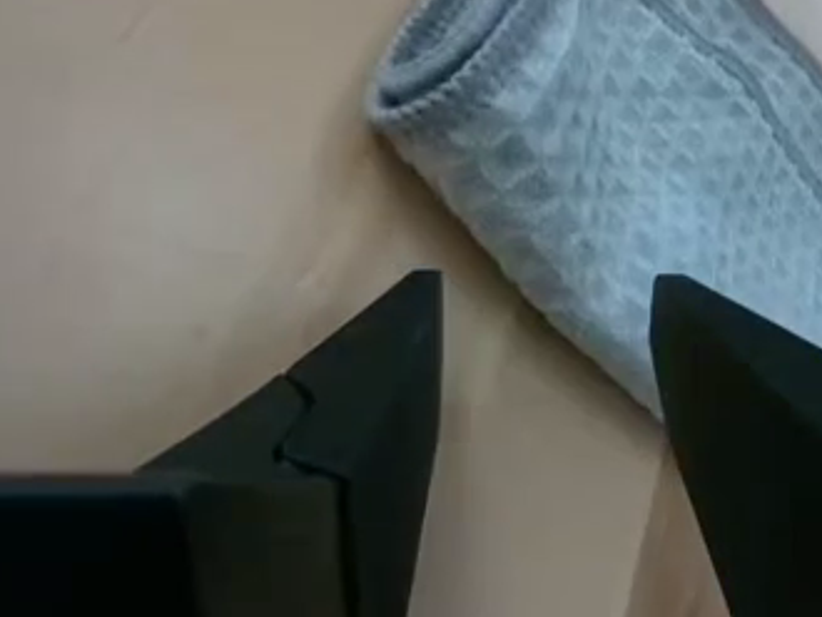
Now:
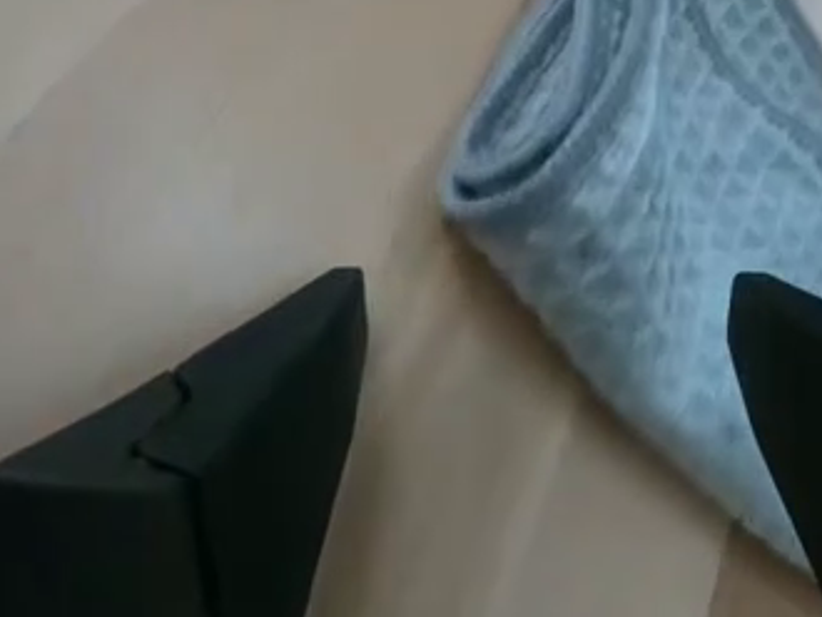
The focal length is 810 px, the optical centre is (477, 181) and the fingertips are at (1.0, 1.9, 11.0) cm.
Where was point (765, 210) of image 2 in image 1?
[695, 135]
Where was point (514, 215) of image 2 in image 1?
[436, 116]
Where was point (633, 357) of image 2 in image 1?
[562, 262]
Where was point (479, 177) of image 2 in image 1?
[403, 85]
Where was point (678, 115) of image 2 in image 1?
[605, 40]
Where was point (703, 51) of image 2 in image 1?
out of view
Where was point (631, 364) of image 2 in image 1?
[560, 270]
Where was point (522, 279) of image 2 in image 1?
[448, 186]
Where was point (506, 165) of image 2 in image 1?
[429, 71]
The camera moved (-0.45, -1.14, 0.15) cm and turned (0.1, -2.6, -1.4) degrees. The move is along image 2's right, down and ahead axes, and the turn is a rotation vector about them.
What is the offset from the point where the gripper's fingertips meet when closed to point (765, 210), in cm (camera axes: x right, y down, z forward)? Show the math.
Same point in image 1: (695, 135)
Lens distortion: small
Without the rotation = (695, 135) rotated by (-0.1, 2.6, 1.4) degrees = (736, 142)
Disparity in y = 142 - 210 = -68 px
Pixels from centre = 142 - 181 = -39 px
Depth = (focal length · move down - pixels from centre · move ahead) / disparity = (810 · (-1.14) - (-39) · 0.15) / (-68) = (-923.4 - (-5.85)) / (-68) = -917.55 / (-68) = 13.5 cm
Right of the camera = (x - centre x) · depth / focal length = (765 - 477) · 13.5 / 810 = 4.8 cm
Down from the camera = (y - centre y) · depth / focal length = (210 - 181) · 13.5 / 810 = 0.5 cm
Offset = (right, down, depth) - fingertips = (4.8, 0.5, 13.5) - (1.0, 1.9, 11.0) = (3.8, -1.4, 2.5) cm
Would the fingertips close on that exact spot? no
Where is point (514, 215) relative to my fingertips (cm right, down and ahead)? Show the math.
Same point in image 1: (436, 116)
Lens distortion: small
Without the rotation = (436, 116) rotated by (-0.1, 2.6, 1.4) degrees = (474, 117)
Disparity in y = 117 - 215 = -98 px
Pixels from centre = 117 - 181 = -64 px
Depth = (focal length · move down - pixels from centre · move ahead) / disparity = (810 · (-1.14) - (-64) · 0.15) / (-98) = (-923.4 - (-9.6)) / (-98) = -913.8 / (-98) = 9.3 cm
Right of the camera = (x - centre x) · depth / focal length = (514 - 477) · 9.3 / 810 = 0.4 cm
Down from the camera = (y - centre y) · depth / focal length = (215 - 181) · 9.3 / 810 = 0.4 cm
Offset = (right, down, depth) - fingertips = (0.4, 0.4, 9.3) - (1.0, 1.9, 11.0) = (-0.6, -1.5, -1.7) cm
Would the fingertips close on that exact spot? no
